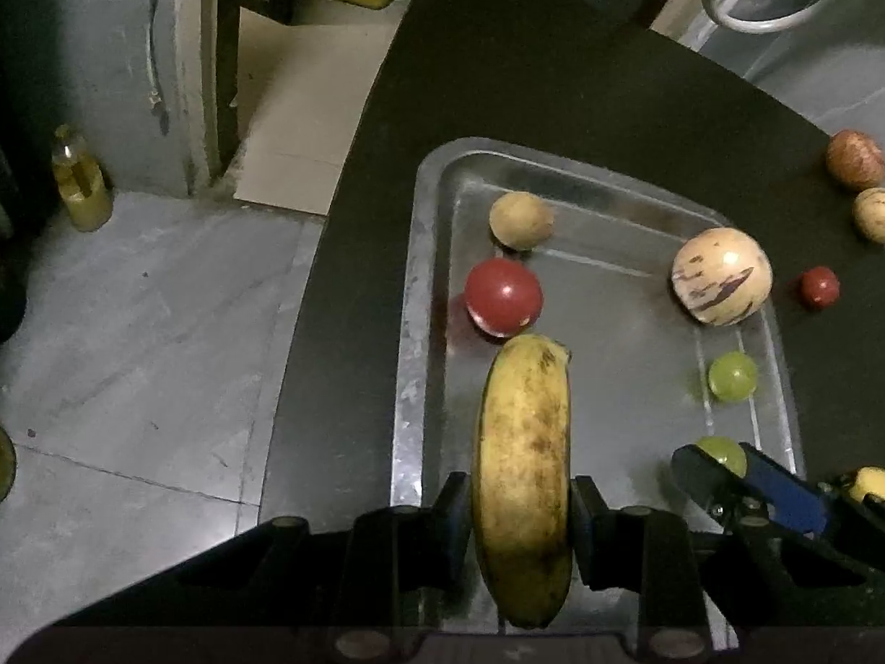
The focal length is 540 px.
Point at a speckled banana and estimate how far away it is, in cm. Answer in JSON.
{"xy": [524, 473], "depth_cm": 13.3}
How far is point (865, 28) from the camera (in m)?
0.46
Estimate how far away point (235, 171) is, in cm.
101.0
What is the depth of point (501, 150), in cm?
25.4
